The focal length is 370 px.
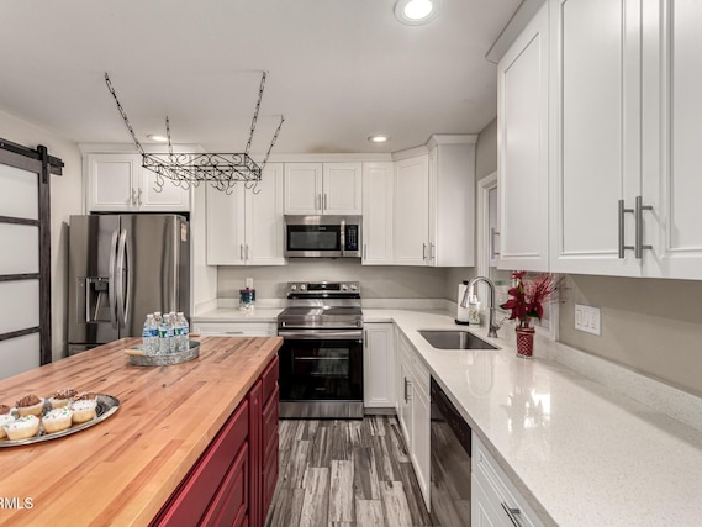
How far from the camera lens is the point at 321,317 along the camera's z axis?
10.7 feet

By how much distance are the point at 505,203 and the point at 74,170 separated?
3505 mm

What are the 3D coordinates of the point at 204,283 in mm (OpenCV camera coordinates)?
(-1417, 190, 3554)

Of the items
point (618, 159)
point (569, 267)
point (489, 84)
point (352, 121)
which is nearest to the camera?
point (618, 159)

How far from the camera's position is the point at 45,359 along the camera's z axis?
112 inches

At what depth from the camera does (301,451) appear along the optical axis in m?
2.72

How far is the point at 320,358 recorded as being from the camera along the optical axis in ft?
10.5

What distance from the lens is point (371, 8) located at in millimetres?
1529

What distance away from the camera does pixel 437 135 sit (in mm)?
3112

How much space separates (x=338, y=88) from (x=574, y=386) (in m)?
1.94

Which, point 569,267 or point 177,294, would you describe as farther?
point 177,294

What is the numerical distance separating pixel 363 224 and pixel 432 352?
1.82 meters

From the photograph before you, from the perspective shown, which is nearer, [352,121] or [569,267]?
[569,267]

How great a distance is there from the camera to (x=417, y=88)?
2.25 meters

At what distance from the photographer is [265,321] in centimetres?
329

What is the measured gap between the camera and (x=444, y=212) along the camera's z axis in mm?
3202

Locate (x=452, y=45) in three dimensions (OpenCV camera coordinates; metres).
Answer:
(0.48, -1.04, 1.80)

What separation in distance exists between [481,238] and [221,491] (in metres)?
2.50

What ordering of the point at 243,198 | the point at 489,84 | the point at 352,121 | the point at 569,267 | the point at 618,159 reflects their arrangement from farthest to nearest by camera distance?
the point at 243,198
the point at 352,121
the point at 489,84
the point at 569,267
the point at 618,159

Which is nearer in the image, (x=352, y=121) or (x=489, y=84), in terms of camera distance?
(x=489, y=84)

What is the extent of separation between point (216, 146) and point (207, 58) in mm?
1553

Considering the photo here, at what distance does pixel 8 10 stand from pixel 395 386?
3.31 m

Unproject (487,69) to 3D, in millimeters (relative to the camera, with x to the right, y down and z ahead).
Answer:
(736, -1045, 2036)
